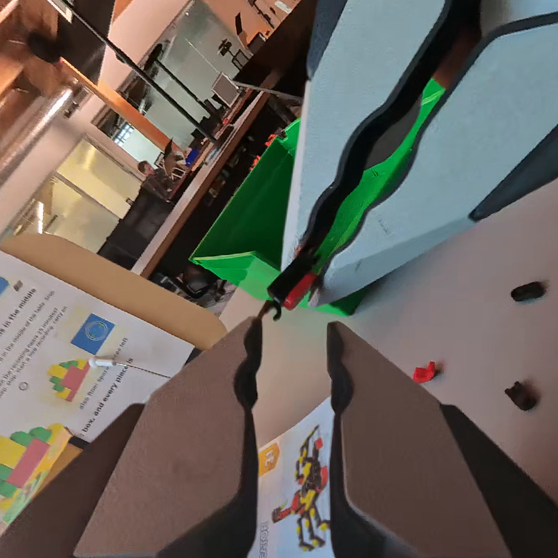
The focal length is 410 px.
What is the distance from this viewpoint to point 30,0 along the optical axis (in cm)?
580.2

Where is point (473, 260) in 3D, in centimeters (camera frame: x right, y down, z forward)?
(13.1, -0.9, 27.7)

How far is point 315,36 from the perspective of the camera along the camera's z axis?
0.131 meters

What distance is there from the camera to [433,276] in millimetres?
300

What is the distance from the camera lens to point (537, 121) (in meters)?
0.103

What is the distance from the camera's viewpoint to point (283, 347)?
42.2 centimetres

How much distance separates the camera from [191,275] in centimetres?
245.1

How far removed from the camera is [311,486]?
9.67 inches

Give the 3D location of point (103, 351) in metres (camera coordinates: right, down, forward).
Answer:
(-0.148, 0.065, 0.349)

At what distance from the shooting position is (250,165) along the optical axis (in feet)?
6.991

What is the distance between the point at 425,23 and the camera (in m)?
0.114
